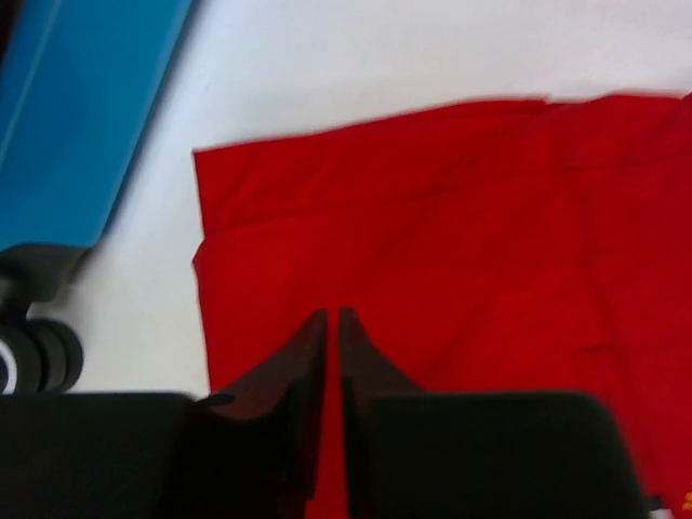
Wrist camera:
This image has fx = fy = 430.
Estimate the camera's range to the red shirt at (487,239).
approximately 204 millimetres
Which has more distance from the camera: point (608,241) or point (63,252)?
point (63,252)
What's the camera depth reading for point (304,156)?
approximately 229 millimetres
Tell me the distance from the viewpoint to point (238,290).
approximately 220 millimetres
Estimate the true distance between point (238,290) and the red shirt at (487,239).
approximately 126 millimetres
What's the camera's distance to point (454,156)?
approximately 214 millimetres
